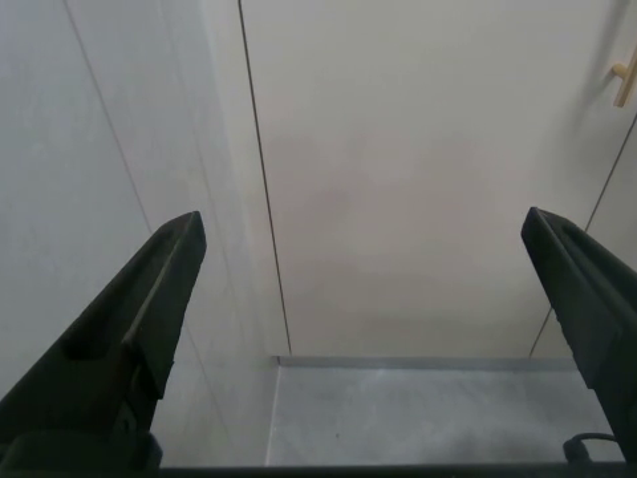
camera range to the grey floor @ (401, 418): 28.7in
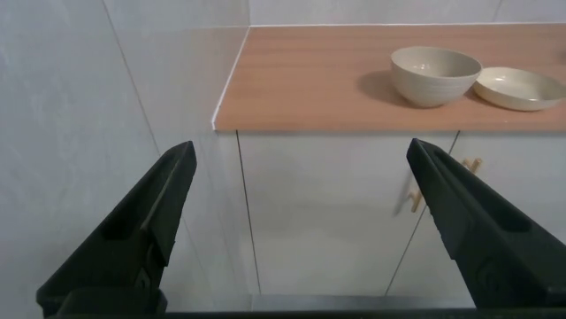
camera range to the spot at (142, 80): 10.4in
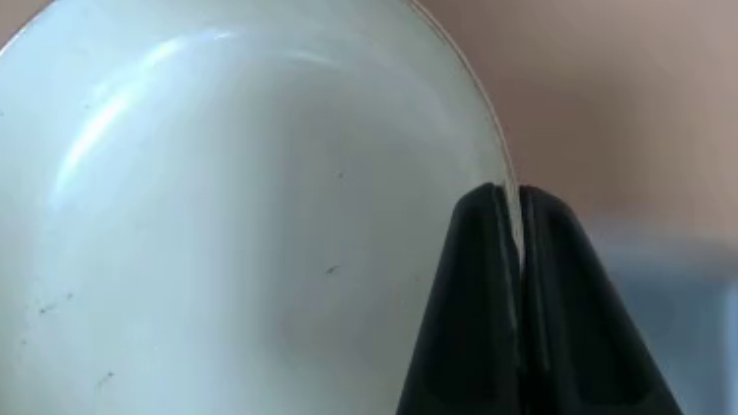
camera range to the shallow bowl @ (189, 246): 6.9in
